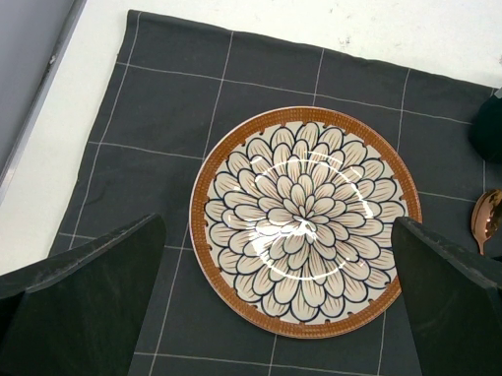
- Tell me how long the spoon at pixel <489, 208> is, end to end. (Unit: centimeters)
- Maybe 5.3 centimeters.
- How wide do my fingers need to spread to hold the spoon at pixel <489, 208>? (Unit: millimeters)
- roughly 30 millimeters
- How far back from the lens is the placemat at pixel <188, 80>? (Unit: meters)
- 0.393 meters.
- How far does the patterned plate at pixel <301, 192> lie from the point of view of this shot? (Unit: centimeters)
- Approximately 36.8 centimeters.
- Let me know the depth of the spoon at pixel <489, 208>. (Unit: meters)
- I'd estimate 0.375 meters.
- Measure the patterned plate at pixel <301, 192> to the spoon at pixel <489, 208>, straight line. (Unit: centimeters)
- I get 18.5 centimeters.
